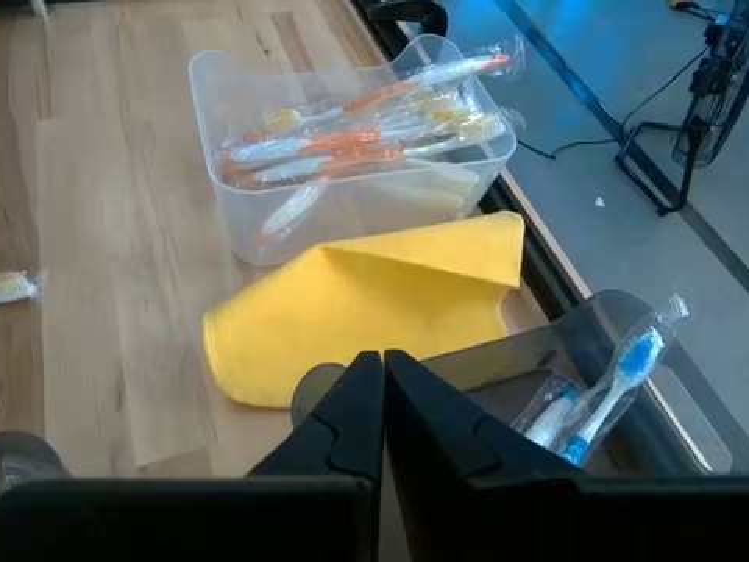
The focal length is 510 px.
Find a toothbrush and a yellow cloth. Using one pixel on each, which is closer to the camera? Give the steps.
Toothbrush: at (637, 361), depth ≈ 24.4 cm
Yellow cloth: at (398, 289), depth ≈ 32.8 cm
Compare the depths: 24.4 < 32.8
Closer: toothbrush
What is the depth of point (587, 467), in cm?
28.9
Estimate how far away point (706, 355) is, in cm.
140.7
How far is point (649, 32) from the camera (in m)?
2.456
